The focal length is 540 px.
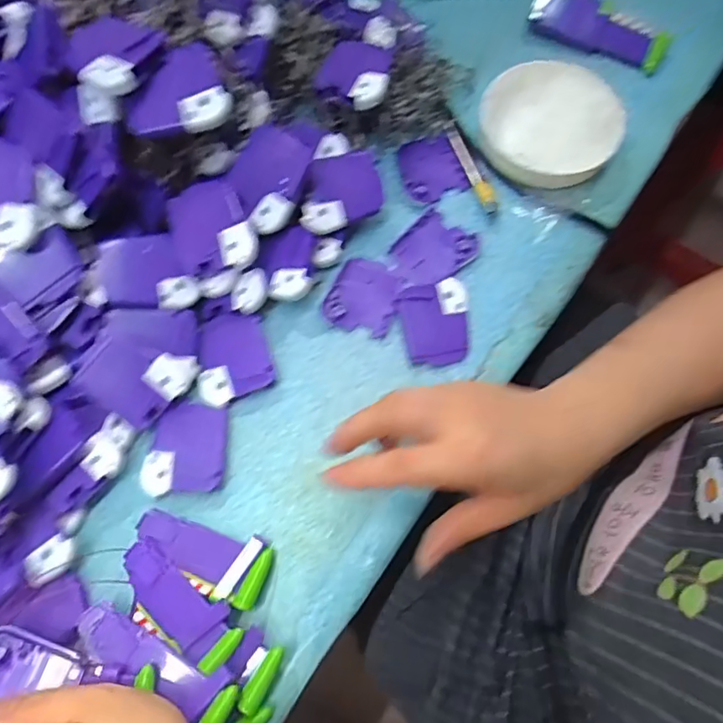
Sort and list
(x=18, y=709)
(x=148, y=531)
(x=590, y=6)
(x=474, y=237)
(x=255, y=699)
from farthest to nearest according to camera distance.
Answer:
(x=590, y=6)
(x=474, y=237)
(x=148, y=531)
(x=255, y=699)
(x=18, y=709)

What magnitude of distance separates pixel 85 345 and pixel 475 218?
0.978ft

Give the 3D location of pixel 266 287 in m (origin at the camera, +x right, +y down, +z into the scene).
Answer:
(-0.068, -0.053, 0.386)

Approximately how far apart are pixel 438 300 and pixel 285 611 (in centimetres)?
23.5

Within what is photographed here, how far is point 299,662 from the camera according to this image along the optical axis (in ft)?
1.090

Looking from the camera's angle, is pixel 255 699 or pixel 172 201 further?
pixel 172 201

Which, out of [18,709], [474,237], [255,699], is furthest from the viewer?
[474,237]

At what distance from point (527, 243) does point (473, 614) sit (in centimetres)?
28.8

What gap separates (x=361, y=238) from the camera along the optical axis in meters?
0.423

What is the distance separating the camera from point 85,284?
35.8cm

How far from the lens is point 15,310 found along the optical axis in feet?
1.094

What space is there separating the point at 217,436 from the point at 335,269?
0.152 m

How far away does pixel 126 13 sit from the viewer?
0.365m

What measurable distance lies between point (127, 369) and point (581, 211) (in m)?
0.355

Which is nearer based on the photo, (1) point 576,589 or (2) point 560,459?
(2) point 560,459

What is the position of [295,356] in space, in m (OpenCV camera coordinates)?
(-0.048, -0.004, 0.396)

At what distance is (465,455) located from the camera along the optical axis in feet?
0.906

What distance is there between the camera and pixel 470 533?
30.0 cm

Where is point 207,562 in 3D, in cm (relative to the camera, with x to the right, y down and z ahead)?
(-9.8, 12.8, 34.2)

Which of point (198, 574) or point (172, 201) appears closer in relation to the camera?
point (198, 574)

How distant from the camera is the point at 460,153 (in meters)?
0.428

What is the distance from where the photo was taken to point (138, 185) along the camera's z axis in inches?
14.47

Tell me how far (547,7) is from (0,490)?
21.35 inches
